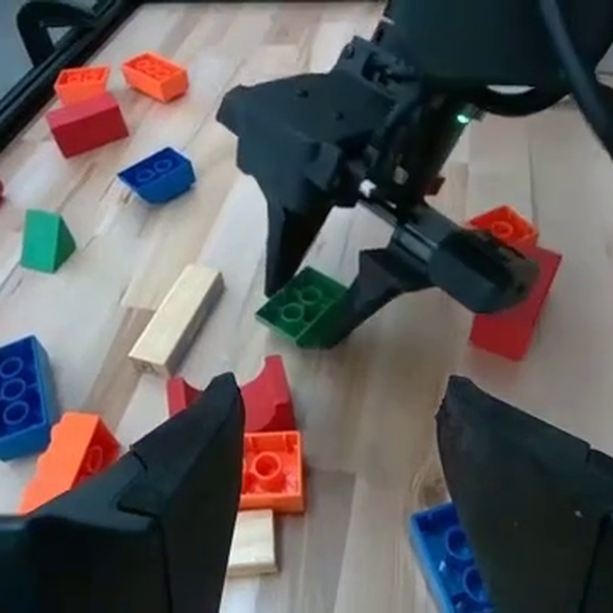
The lateral offset of the blue brick from the gripper fingertips is 0.156 m to the left.
The fingertips would draw even with the orange block after a forward move of 0.123 m.
In gripper coordinates, the vertical delta from the gripper's pointing axis to the orange block is 0.105 m down.
For the fingertips to be even with the blue brick, the arm must advance 0.163 m.
Lining my fingers up with the orange block takes a sideways move of 0.019 m to the left.
